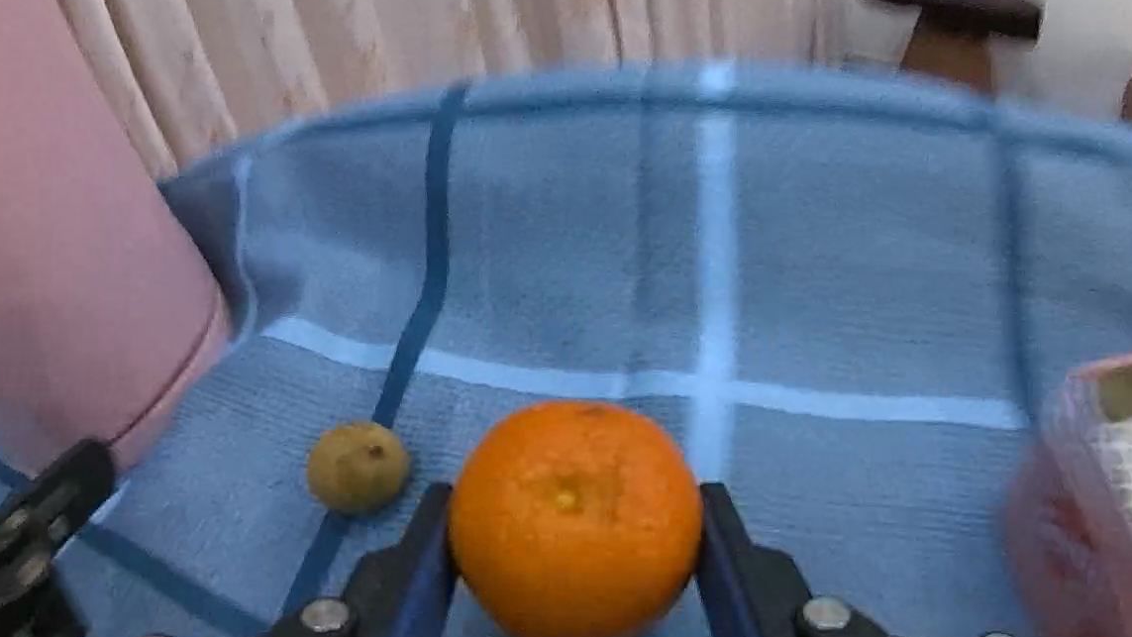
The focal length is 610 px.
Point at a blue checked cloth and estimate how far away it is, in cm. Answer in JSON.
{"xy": [836, 284], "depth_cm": 17.6}
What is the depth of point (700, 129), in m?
0.190
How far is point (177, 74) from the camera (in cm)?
68.6
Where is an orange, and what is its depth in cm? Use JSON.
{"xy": [575, 522], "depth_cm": 9.2}
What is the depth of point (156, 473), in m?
0.176
